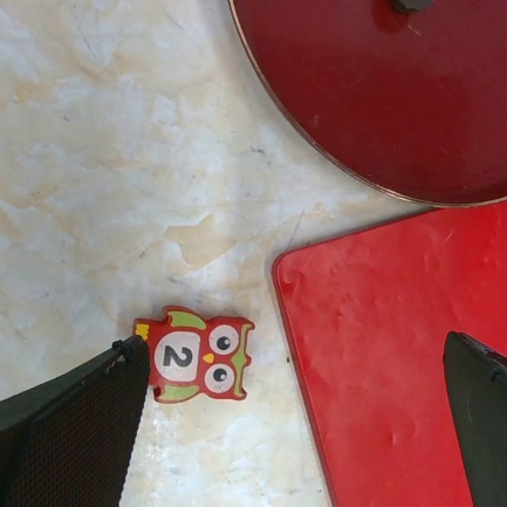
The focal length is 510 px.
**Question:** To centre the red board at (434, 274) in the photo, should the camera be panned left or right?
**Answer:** Right.

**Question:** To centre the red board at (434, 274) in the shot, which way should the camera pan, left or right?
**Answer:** Right.

